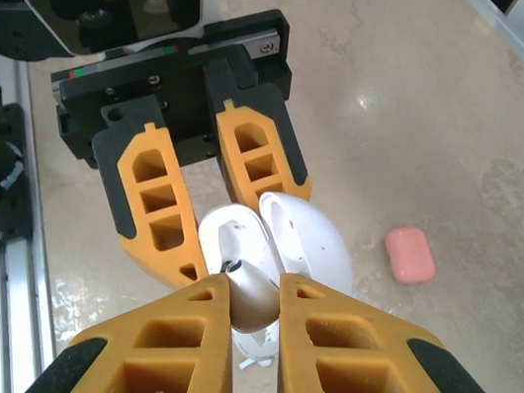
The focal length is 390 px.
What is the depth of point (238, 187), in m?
0.140
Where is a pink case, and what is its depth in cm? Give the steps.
Pixel: (407, 244)
Opposite edges: (403, 227), (417, 283)
Apparent size = √((417 - 403)² + (283 - 227)²) = 58 px
Physical size ≈ 6.0 cm
Depth = focal length · physical size / apparent size = 390 · 6.0 / 58 = 40.3 cm
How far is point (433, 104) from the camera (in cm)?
54.0
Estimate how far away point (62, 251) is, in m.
0.439
